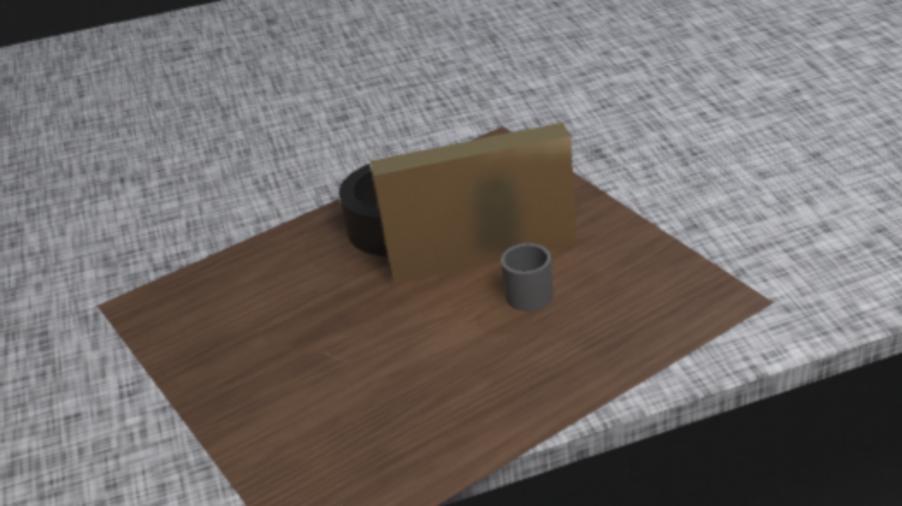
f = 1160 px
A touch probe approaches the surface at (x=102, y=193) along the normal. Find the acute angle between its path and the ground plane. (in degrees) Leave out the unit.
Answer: 90
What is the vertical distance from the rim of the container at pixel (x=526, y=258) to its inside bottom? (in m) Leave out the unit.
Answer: 0.036
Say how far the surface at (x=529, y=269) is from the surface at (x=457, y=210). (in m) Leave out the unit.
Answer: 0.087
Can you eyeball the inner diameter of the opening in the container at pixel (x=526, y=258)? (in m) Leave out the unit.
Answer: 0.039
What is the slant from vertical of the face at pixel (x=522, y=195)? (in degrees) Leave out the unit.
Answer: 0
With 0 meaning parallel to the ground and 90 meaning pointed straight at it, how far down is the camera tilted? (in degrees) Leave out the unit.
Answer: 37
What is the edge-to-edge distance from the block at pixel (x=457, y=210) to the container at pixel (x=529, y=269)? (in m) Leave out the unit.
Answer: 0.039
